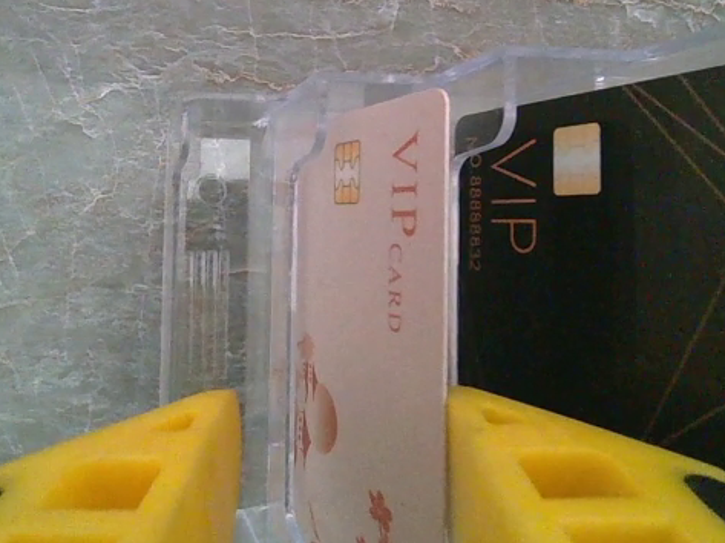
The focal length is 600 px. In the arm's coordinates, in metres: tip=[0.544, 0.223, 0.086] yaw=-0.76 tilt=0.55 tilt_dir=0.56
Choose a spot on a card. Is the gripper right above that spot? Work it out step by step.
Card: pixel (370, 289)
Spot straight below the gripper: (328, 398)
Gap right in the picture: about 0.006 m
Gap up in the picture: about 0.020 m
Picture right, in the arm's axes = (cos(yaw), sin(yaw)) = (cos(-0.76), sin(-0.76)) = (0.725, -0.689)
Picture up, in the arm's axes = (-sin(yaw), cos(yaw)) = (0.689, 0.725)
Move = gap right * picture right + gap up * picture up = 0.006 * (0.725, -0.689) + 0.020 * (0.689, 0.725) = (0.018, 0.010) m
New position = tip + move = (0.544, 0.223) + (0.018, 0.010) = (0.562, 0.233) m
Length of the move = sqrt(0.018^2 + 0.010^2) = 0.021 m
Lined up (within 0.02 m)? 0.021 >= 0.02, so no
